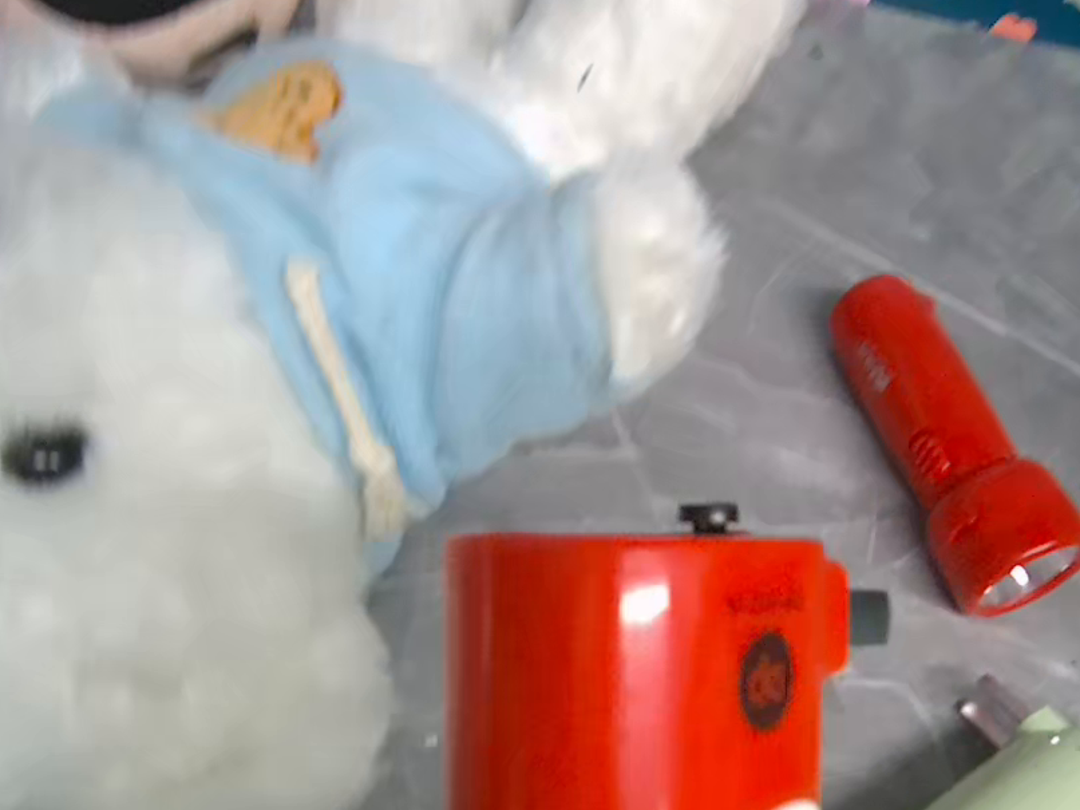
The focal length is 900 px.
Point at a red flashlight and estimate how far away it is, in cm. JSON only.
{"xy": [1011, 540], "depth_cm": 27.6}
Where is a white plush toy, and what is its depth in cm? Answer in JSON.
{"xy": [163, 339], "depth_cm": 16.2}
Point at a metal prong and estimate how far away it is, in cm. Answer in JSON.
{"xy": [993, 712], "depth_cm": 28.5}
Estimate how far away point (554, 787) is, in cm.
7.1
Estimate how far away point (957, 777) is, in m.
0.272
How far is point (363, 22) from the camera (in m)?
0.241
